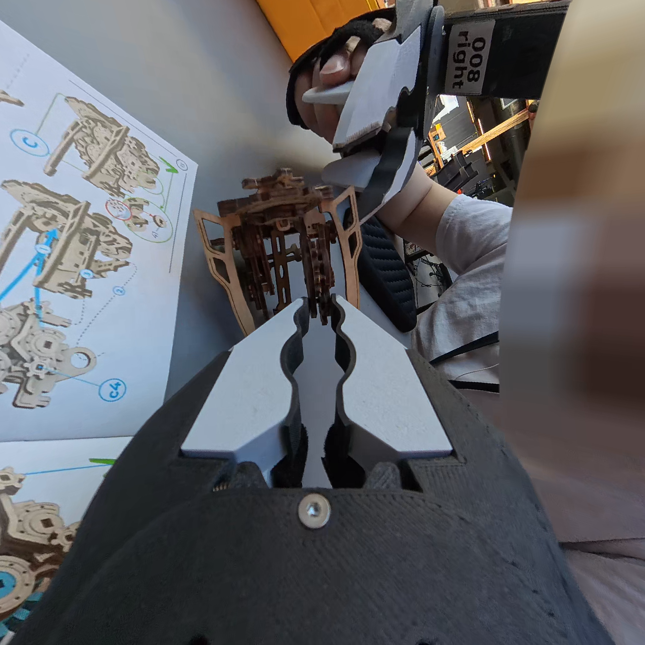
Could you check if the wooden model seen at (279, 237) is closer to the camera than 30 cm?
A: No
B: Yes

B

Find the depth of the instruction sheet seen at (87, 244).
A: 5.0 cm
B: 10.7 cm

B

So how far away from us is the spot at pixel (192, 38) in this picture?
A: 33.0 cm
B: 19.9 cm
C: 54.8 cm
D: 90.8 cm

B

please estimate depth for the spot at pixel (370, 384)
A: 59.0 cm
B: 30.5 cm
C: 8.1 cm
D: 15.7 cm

C

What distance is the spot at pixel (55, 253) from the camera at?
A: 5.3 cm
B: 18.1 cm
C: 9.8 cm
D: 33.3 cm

C

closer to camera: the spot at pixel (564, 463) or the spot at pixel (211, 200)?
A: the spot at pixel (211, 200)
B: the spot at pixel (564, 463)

A

